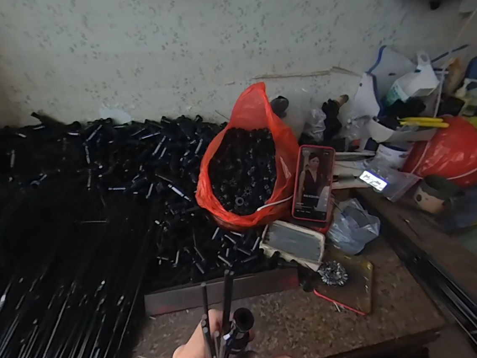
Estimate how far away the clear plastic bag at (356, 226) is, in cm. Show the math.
Endpoints: (337, 204), (376, 237)
Real size: about 11.7 cm
Size in pixels = sqrt((376 - 337)^2 + (237 - 204)^2) = 51 px
Focal length: about 240 px
Depth = focal length * real size / size in pixels = 240 * 11.7 / 51 = 55.1 cm
